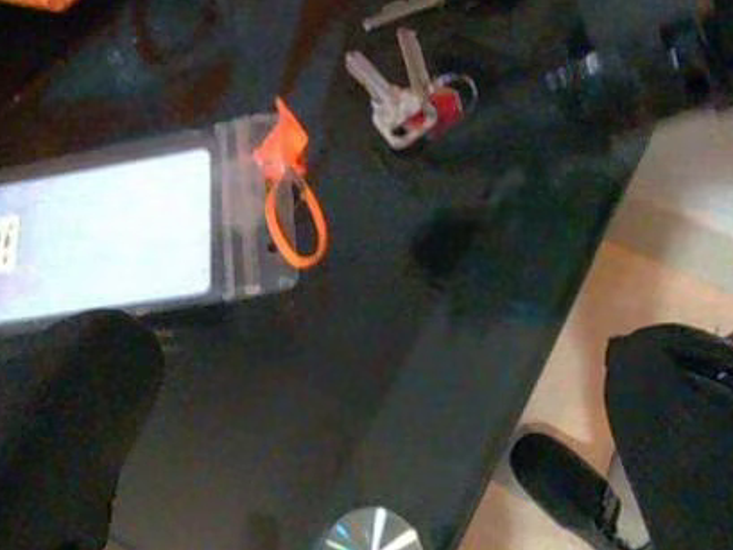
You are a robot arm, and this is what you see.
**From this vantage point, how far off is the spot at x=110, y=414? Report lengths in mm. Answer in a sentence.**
The spot at x=110, y=414 has a depth from the camera of 83 mm.

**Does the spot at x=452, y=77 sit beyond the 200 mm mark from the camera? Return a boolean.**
true

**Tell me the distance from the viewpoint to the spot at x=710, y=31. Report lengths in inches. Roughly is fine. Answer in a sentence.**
From the lens, the spot at x=710, y=31 is about 7 in away.

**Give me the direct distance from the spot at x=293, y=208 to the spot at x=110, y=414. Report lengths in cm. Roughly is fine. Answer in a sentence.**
A straight line from the spot at x=293, y=208 to the spot at x=110, y=414 would be 15 cm long.

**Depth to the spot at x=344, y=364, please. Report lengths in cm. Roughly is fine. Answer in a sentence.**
Looking through the camera, the spot at x=344, y=364 is about 24 cm away.

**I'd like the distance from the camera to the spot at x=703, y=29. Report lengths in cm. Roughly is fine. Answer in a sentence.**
The spot at x=703, y=29 sits 18 cm from the camera.

